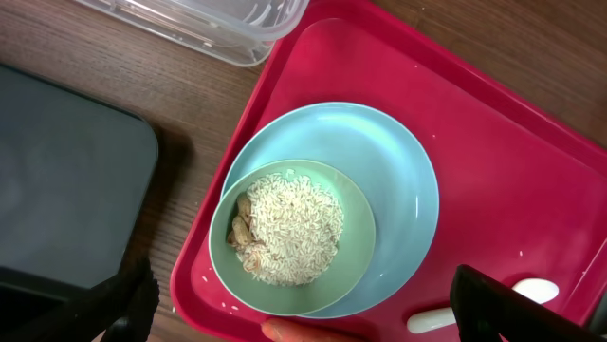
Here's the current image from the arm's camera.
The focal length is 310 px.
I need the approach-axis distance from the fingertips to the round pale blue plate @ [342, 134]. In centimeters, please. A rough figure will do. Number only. 18
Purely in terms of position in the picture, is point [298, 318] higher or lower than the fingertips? lower
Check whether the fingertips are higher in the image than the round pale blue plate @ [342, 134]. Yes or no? no
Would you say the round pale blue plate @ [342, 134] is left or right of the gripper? right
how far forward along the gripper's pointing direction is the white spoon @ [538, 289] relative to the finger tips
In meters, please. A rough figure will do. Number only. 0.16
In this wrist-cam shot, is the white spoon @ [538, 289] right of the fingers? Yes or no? yes
